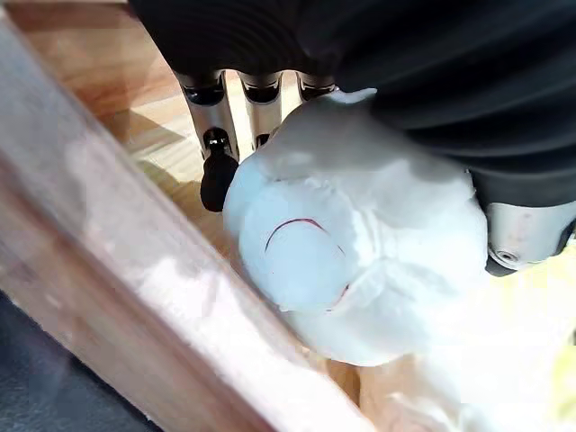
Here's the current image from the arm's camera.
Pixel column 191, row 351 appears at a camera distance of 7.5 cm.
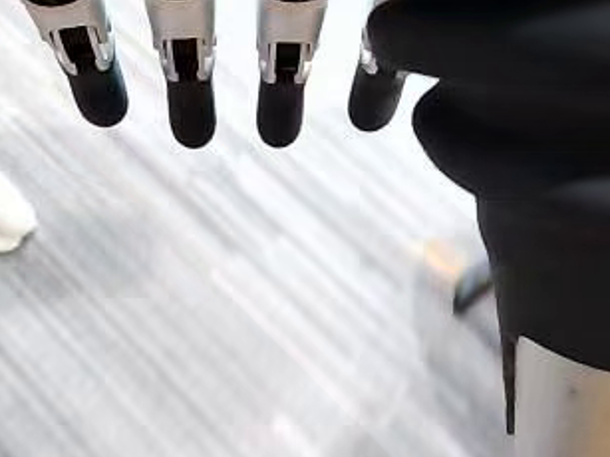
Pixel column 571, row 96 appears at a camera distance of 6.0 cm.
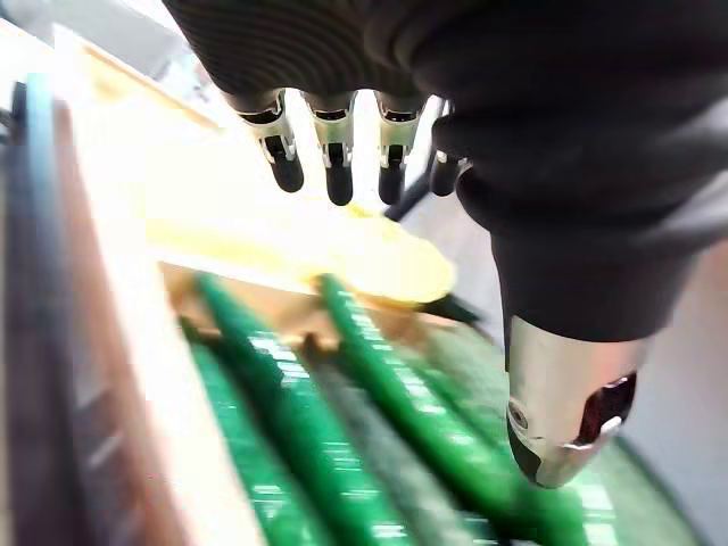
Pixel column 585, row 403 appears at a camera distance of 8.8 cm.
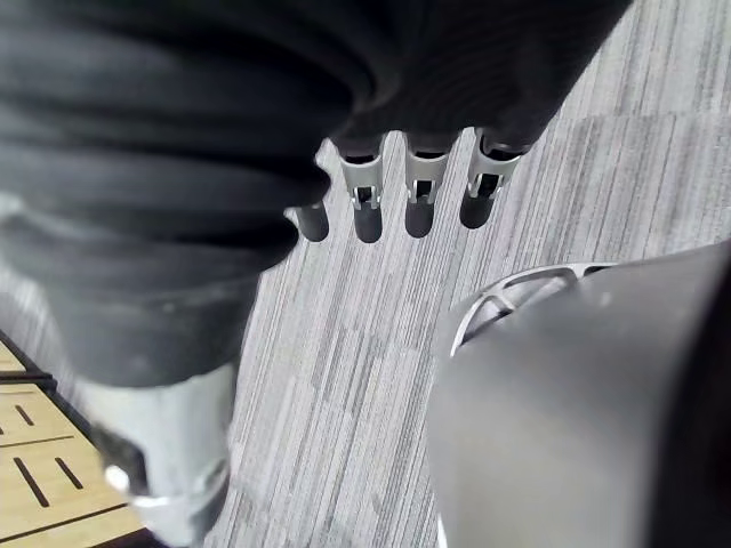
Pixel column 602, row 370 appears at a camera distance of 16.6 cm.
